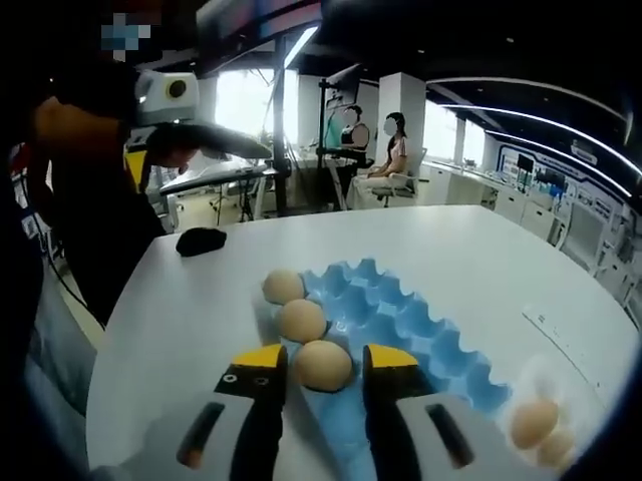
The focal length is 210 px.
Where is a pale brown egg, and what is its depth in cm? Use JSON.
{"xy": [302, 320], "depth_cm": 15.1}
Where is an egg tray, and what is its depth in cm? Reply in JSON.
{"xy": [366, 308], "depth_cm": 19.1}
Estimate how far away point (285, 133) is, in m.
0.571
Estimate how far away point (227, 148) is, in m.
0.207
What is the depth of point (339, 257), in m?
0.330
